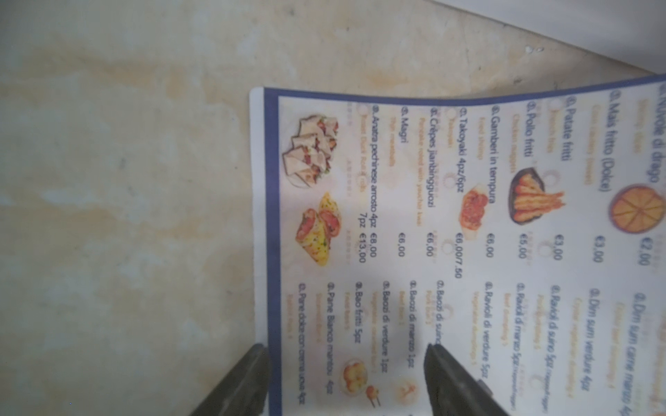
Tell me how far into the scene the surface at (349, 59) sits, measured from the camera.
about 9.3 cm
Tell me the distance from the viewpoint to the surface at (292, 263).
about 8.8 cm
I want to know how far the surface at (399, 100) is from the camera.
about 9.5 cm
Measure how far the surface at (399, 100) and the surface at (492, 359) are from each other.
about 10.8 cm
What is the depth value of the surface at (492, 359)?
about 9.8 cm
